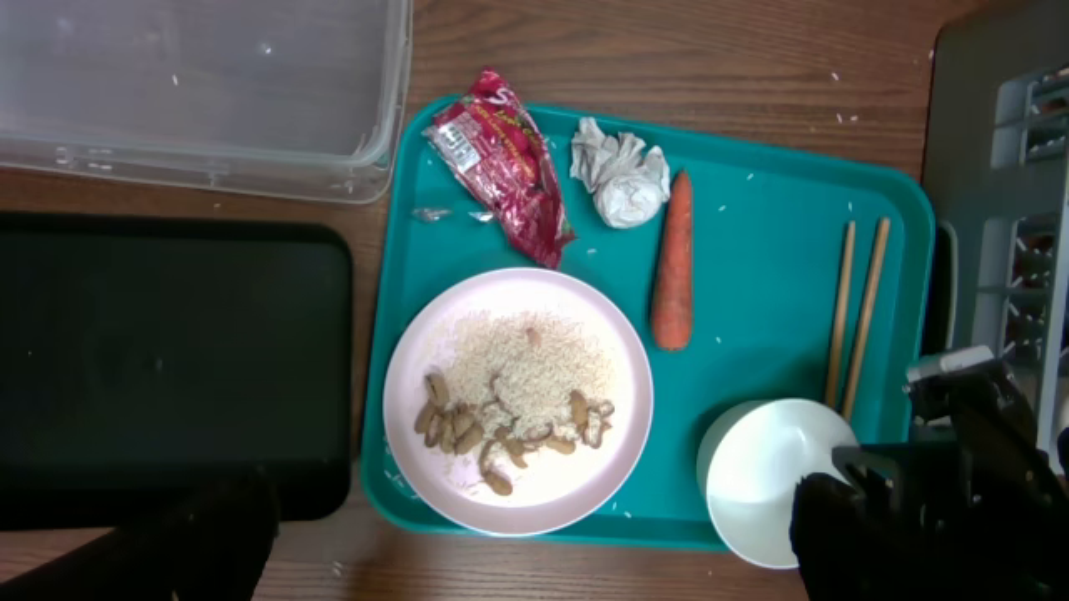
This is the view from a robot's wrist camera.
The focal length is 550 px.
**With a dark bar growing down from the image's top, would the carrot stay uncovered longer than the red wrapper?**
yes

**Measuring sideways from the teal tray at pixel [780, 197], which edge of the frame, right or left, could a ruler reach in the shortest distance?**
right

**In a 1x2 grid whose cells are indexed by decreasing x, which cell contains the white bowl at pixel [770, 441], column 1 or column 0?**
column 0

